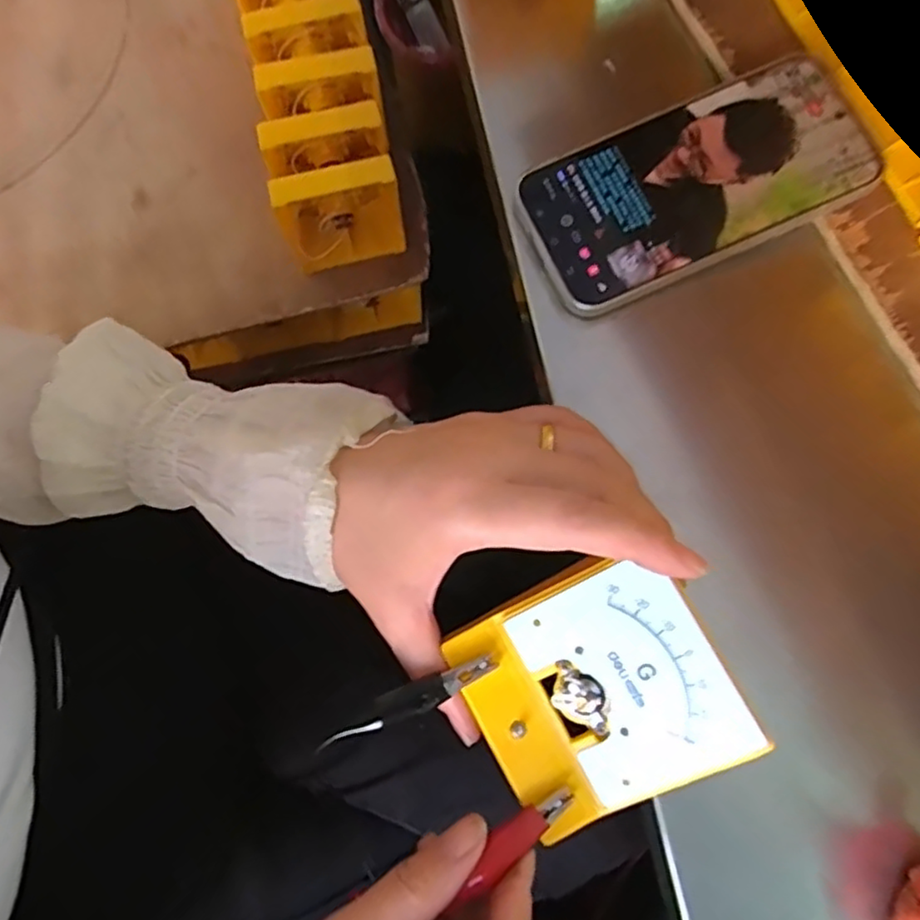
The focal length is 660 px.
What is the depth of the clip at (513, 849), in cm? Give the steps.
Edge pixels: (567, 789), (442, 914)
Physical size parallel to the image plane ≈ 6.3 cm
Apparent size = √((567 − 442)² + (914 − 789)²) = 177 px
Depth = focal length × physical size ÷ apparent size = 660 × 6.3 ÷ 177 = 23.5 cm
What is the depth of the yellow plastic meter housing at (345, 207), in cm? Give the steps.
Edge pixels: (278, 224), (400, 198)
Physical size parallel to the image plane ≈ 8.6 cm
Apparent size = √((400 − 278)² + (224 − 198)²) = 125 px
Depth = focal length × physical size ÷ apparent size = 660 × 8.6 ÷ 125 = 45.4 cm
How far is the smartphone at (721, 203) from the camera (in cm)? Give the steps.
Edge pixels: (538, 259), (856, 116)
Physical size parallel to the image plane ≈ 15.9 cm
Apparent size = √((856 − 538)² + (259 − 116)²) = 349 px
Depth = focal length × physical size ÷ apparent size = 660 × 15.9 ÷ 349 = 30.1 cm
